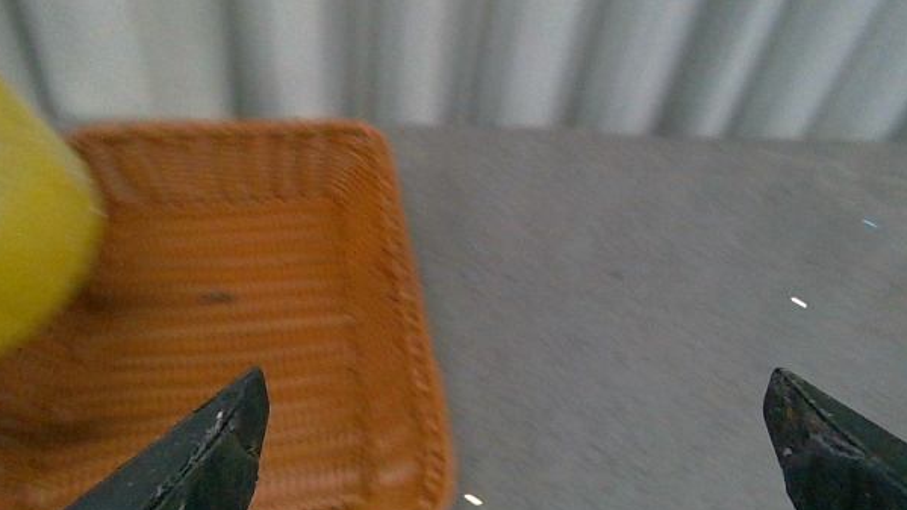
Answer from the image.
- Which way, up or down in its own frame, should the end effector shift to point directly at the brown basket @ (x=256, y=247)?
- Down
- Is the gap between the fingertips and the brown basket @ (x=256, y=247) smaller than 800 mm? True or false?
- True
